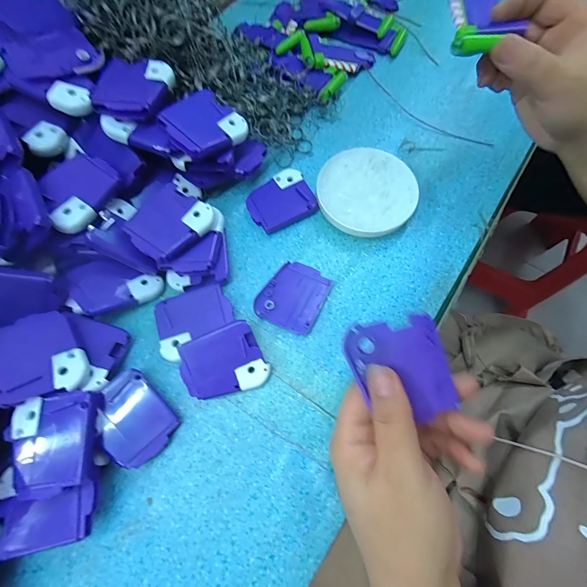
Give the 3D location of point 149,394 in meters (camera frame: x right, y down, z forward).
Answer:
(-0.109, 0.076, 0.231)

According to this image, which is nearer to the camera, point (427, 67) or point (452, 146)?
point (452, 146)

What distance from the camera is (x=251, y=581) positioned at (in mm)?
203

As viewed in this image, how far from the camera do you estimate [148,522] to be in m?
0.212

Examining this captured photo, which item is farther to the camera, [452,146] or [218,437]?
[452,146]

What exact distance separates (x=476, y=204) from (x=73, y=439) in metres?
0.383

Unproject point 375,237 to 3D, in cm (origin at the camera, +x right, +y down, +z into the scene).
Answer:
(7.7, -5.2, 28.6)

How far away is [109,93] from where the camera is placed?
23.5 centimetres

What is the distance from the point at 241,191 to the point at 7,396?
9.46 inches

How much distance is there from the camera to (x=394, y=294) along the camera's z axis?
0.880 ft

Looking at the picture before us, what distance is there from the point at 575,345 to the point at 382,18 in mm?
1276

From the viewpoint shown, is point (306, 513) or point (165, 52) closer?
point (306, 513)

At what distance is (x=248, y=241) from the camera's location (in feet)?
0.941

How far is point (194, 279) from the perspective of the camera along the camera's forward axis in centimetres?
25.8

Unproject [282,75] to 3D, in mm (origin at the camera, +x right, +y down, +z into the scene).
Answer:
(-12, -229, 322)

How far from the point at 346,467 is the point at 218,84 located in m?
0.311

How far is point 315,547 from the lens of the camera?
0.681 ft

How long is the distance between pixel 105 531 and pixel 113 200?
24.6 cm

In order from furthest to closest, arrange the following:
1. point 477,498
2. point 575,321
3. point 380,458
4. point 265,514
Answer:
1. point 575,321
2. point 477,498
3. point 265,514
4. point 380,458

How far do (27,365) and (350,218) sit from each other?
27.0 centimetres

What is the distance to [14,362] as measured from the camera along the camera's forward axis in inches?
8.14

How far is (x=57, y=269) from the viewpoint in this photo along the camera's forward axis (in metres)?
0.245

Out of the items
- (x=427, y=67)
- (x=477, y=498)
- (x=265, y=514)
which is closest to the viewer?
(x=265, y=514)
